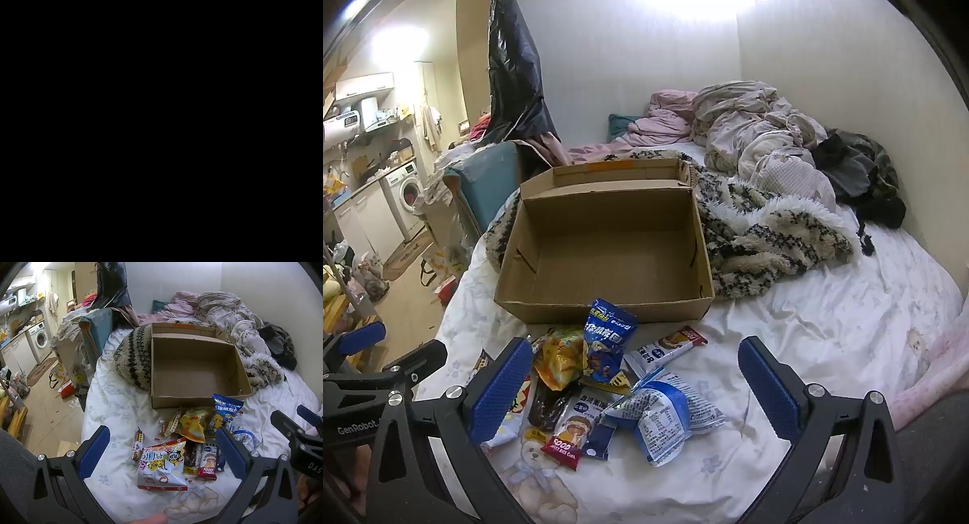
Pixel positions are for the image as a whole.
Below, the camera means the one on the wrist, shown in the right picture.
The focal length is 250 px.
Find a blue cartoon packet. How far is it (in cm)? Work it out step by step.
Position in the image: (608, 342)
Opposite edges: (583, 335), (624, 350)
Size in pixels = sqrt((624 - 583)**2 + (350 - 335)**2) = 44 px
True size ~ 4.4 cm
Distance = focal length * true size / size in pixels = 250 * 4.4 / 44 = 25.0 cm
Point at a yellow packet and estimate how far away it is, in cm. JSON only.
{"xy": [561, 359], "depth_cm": 26.0}
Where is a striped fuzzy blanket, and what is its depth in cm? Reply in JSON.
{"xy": [767, 242], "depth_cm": 37.2}
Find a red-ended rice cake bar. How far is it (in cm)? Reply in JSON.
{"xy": [570, 436], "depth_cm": 21.3}
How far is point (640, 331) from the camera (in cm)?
34.4
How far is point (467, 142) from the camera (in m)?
0.837
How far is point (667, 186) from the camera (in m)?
0.377
